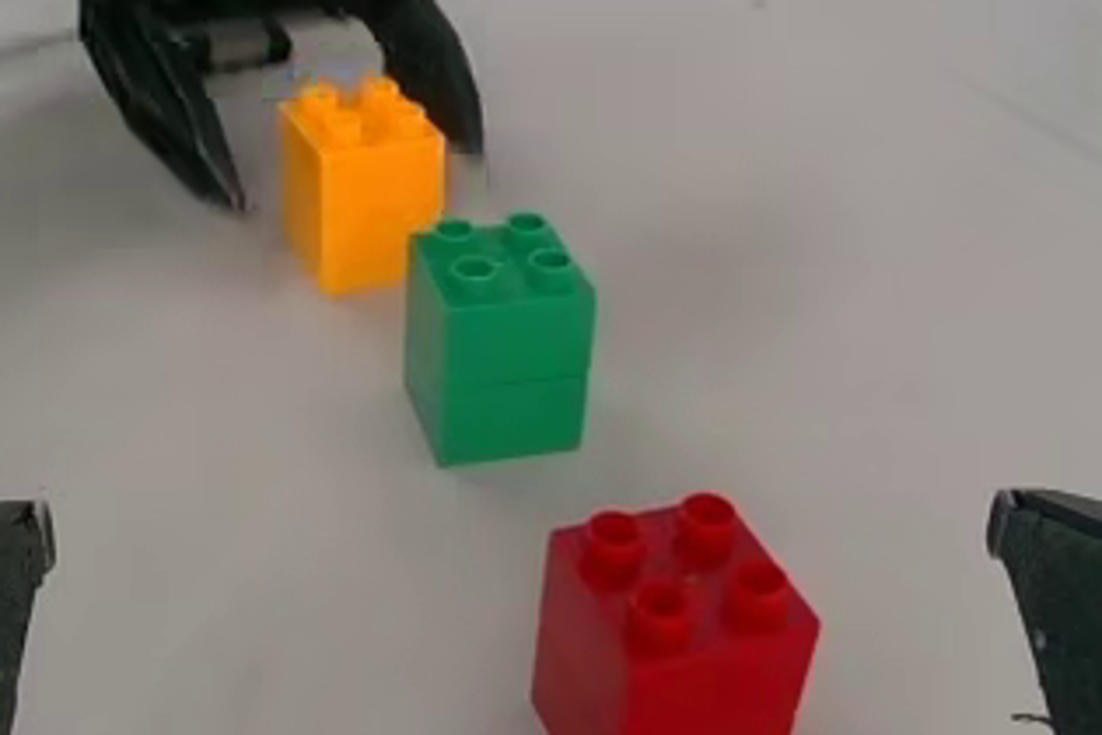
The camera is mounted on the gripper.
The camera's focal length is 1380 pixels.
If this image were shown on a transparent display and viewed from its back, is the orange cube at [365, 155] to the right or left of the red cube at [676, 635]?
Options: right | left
right
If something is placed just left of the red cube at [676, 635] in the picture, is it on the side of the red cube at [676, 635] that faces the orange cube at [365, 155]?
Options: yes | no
yes
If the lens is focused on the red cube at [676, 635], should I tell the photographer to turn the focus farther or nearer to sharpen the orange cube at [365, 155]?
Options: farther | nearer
farther
